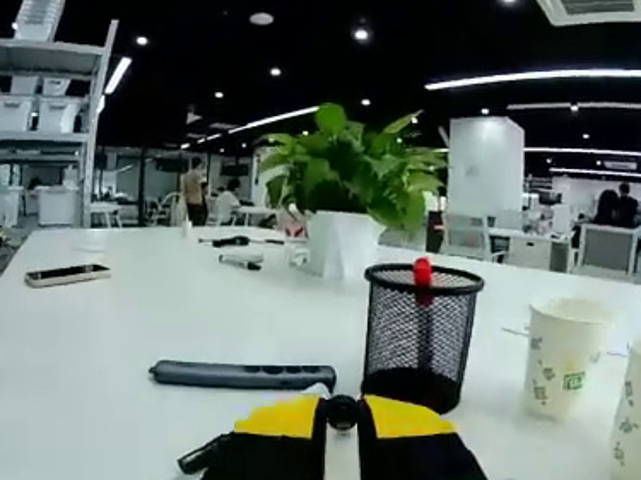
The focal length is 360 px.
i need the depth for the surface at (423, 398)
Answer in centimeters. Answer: approximately 22.7 cm
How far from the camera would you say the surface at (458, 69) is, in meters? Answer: approximately 3.865 m
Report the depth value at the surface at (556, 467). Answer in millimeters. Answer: approximately 151 mm
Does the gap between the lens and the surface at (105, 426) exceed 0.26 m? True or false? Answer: false
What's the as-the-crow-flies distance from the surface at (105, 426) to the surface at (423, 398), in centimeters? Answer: approximately 21.7 cm
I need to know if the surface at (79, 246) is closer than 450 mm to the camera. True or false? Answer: false
